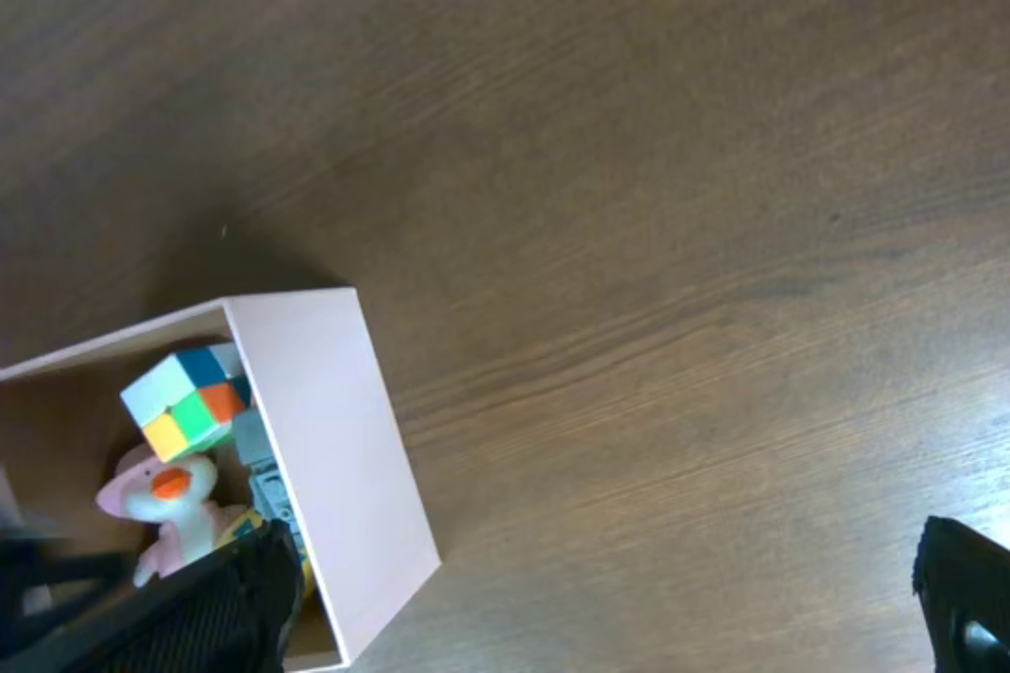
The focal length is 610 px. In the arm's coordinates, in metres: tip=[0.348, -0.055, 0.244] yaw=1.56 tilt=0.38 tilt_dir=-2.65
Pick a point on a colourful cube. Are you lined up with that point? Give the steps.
Colourful cube: pixel (189, 395)
Where the gripper would land: (679, 352)
Offset right in the picture ≈ -0.278 m
Offset up in the picture ≈ -0.027 m
Picture right, in the arm's axes = (cos(yaw), sin(yaw)) = (cos(1.56), sin(1.56)) = (0.011, 1.000)
Picture up, in the arm's axes = (-sin(yaw), cos(yaw)) = (-1.000, 0.011)
Move = offset right · picture right + offset up · picture up = -0.278 · (0.011, 1.000) + (-0.027) · (-1.000, 0.011) = (0.024, -0.278) m
New position = tip + move = (0.348, -0.055) + (0.024, -0.278) = (0.372, -0.333) m
Length of the move = √(0.024² + (-0.278)²) = 0.279 m
Lined up (within 0.02 m)? 0.279 ≥ 0.02, so no
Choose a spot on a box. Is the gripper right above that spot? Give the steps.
Box: pixel (296, 329)
Where the gripper would land: (679, 352)
Offset right in the picture ≈ -0.206 m
Offset up in the picture ≈ 0.013 m
Picture right, in the arm's axes = (cos(yaw), sin(yaw)) = (cos(1.56), sin(1.56)) = (0.011, 1.000)
Picture up, in the arm's axes = (-sin(yaw), cos(yaw)) = (-1.000, 0.011)
Move = offset right · picture right + offset up · picture up = -0.206 · (0.011, 1.000) + 0.013 · (-1.000, 0.011) = (-0.015, -0.206) m
New position = tip + move = (0.348, -0.055) + (-0.015, -0.206) = (0.333, -0.261) m
Length of the move = √((-0.015)² + (-0.206)²) = 0.207 m
Lined up (within 0.02 m)? 0.207 ≥ 0.02, so no
